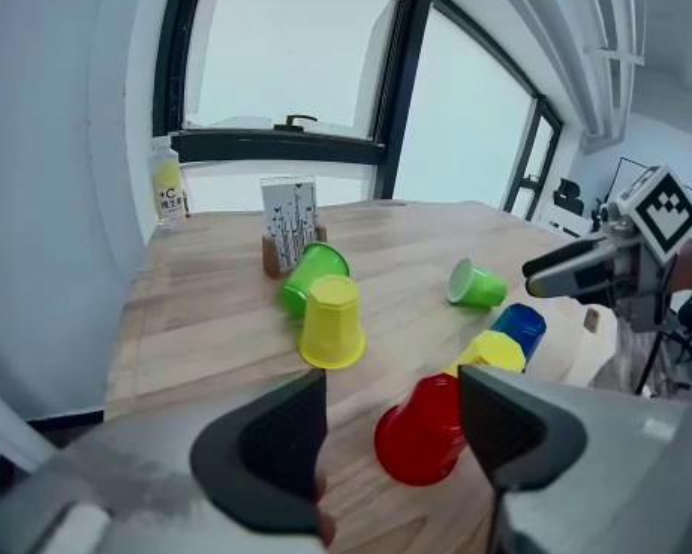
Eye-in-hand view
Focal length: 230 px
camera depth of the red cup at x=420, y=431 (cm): 12.1
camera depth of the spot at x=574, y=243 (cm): 18.8
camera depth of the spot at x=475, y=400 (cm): 7.1
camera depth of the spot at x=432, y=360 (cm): 24.2
